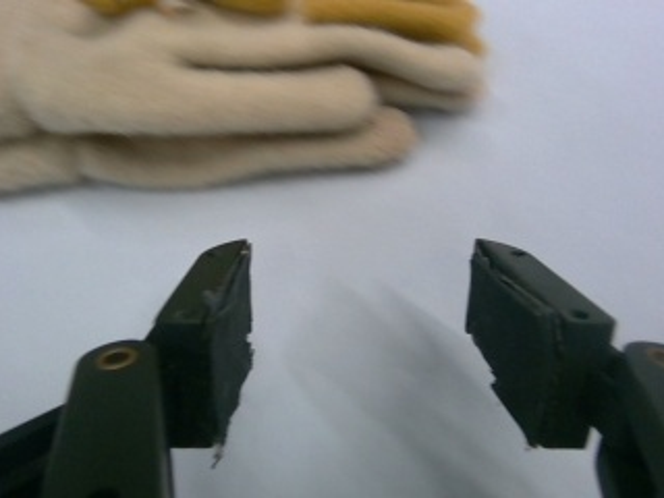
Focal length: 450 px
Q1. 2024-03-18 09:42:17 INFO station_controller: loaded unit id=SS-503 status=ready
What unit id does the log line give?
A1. The log line gives the unit id as SS-503.

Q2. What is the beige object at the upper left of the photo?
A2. It looks like a soft fabric work glove.

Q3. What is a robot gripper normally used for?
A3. It is normally used for grasping and holding objects.

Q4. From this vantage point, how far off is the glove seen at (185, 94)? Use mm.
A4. 133 millimeters.

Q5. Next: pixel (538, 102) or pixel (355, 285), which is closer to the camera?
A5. Pixel (355, 285).

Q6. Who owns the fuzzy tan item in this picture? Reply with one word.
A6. Unknown

